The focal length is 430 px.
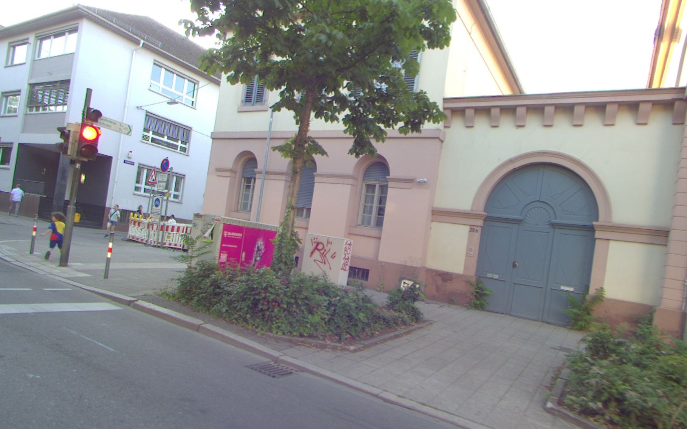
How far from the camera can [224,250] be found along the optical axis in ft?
28.1

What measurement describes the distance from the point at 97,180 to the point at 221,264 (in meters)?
21.2

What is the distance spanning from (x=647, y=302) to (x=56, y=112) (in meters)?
27.9

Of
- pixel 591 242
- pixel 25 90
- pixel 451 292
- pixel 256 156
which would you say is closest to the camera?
pixel 591 242

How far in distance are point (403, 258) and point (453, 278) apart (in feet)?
4.85

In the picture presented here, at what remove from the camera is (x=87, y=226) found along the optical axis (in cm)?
2404

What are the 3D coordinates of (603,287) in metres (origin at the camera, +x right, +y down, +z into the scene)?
(6.08, 1.63, 9.84)

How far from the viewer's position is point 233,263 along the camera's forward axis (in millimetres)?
8350

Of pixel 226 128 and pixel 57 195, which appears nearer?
pixel 226 128

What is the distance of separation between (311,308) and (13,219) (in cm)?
2148

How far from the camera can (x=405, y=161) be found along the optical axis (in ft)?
41.0

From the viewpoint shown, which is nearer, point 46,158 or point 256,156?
point 256,156

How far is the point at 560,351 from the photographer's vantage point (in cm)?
774

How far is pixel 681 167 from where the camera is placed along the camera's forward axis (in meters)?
9.26

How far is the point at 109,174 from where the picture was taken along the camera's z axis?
2493cm

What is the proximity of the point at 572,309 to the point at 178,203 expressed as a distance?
24820 millimetres

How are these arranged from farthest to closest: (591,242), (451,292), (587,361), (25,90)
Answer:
(25,90) → (451,292) → (591,242) → (587,361)

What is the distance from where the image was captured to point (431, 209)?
12145mm

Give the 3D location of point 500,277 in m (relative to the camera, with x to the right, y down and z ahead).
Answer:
(4.18, 1.60, 11.29)

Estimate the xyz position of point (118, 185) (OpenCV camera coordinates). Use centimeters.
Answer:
(-1298, -161, 2529)

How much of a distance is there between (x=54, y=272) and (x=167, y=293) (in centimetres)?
305

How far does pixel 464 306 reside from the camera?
1141cm

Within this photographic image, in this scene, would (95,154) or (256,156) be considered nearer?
(95,154)
